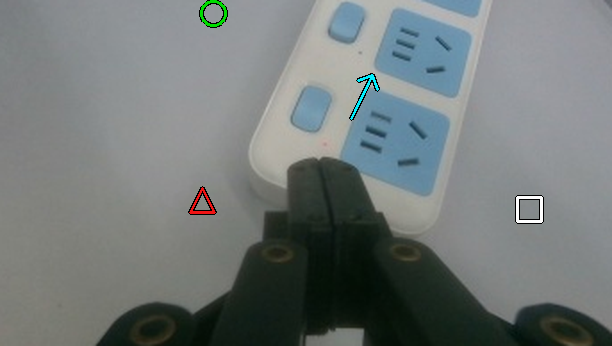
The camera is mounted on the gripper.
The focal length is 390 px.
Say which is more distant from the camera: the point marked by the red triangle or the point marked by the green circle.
The point marked by the green circle.

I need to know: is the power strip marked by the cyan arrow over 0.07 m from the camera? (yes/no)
Yes.

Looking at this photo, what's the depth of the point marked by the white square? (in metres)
0.175 m.

